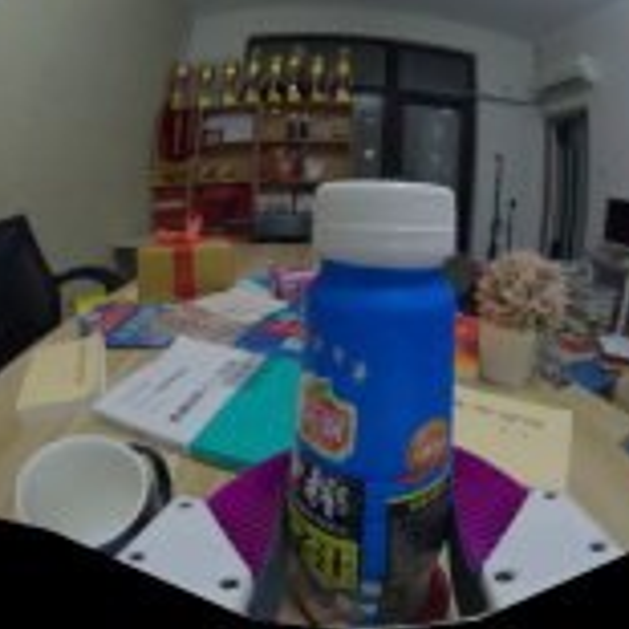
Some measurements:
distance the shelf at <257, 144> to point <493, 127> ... 92.5 inches
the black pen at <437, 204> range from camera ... black pen not found
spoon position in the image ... can't see any spoon
